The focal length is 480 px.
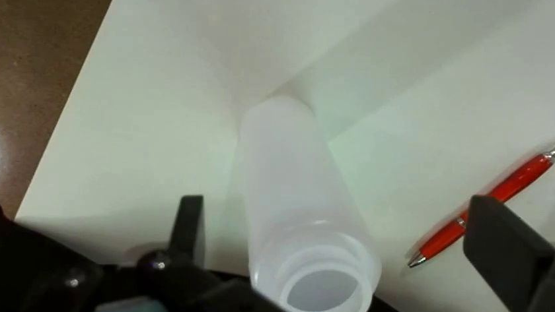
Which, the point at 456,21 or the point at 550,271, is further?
the point at 456,21

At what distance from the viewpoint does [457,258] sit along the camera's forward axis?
15.97 inches

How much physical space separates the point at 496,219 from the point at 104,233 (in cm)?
30.2

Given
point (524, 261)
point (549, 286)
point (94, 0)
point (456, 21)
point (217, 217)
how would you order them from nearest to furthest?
1. point (549, 286)
2. point (524, 261)
3. point (456, 21)
4. point (217, 217)
5. point (94, 0)

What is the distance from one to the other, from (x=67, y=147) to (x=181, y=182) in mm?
85

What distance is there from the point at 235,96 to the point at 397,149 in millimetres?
123

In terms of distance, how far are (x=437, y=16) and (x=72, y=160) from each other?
0.873ft

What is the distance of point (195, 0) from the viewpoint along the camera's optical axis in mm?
298

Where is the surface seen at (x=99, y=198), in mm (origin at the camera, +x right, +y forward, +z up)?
(-134, 355, -32)

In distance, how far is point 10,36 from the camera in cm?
101.0

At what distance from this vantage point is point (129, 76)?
316mm

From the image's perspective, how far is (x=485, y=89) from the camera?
341mm

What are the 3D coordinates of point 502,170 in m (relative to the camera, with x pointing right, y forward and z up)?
(0.165, 0.370, -0.011)

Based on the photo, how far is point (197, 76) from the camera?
12.60 inches

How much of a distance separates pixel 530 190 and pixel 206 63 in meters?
0.26

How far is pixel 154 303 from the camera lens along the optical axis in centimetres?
10.5

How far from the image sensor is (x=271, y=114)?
303 mm

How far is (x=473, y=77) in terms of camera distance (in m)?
0.34

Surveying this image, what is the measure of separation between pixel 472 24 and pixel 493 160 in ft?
0.34

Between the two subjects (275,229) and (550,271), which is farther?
(275,229)

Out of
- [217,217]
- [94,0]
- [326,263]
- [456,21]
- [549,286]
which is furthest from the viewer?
[94,0]

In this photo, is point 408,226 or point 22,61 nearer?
point 408,226

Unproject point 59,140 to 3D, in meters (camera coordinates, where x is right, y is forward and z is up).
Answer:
(-0.154, 0.332, 0.011)
